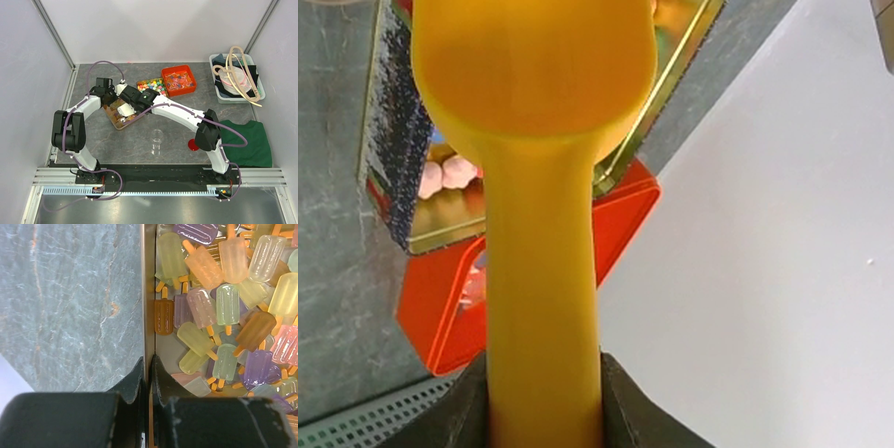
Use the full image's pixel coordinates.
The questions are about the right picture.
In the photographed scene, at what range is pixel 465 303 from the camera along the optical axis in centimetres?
50.8

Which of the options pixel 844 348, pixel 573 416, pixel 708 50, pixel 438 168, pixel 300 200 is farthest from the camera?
pixel 844 348

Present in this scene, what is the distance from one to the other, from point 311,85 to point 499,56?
0.188 meters

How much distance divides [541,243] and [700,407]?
56.6 cm

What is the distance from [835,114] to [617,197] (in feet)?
0.713

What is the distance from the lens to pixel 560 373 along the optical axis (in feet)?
0.334

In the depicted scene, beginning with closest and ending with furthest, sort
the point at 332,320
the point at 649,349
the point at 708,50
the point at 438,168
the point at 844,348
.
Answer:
the point at 438,168
the point at 332,320
the point at 708,50
the point at 844,348
the point at 649,349

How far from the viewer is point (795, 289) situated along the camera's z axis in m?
0.545

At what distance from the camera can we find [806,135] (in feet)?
1.713

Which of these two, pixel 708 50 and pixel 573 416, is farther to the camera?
pixel 708 50

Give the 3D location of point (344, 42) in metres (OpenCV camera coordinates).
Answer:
(-0.110, -0.080, 0.251)

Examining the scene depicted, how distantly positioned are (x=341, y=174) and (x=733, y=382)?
1.458 ft

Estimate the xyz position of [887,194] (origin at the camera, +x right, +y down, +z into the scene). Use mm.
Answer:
(238, -23, 490)

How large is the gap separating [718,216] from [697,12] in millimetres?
275

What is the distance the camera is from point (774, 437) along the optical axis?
573 millimetres

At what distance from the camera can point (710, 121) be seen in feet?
1.865

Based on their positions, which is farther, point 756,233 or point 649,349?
point 649,349

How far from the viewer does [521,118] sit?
104 millimetres

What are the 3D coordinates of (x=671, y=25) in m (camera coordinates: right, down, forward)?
(0.044, -0.116, 0.354)

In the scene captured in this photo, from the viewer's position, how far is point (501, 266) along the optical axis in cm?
10.3

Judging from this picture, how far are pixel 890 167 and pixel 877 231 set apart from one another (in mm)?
54

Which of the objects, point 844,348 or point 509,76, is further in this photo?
point 844,348

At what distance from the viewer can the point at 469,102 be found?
10.4 cm
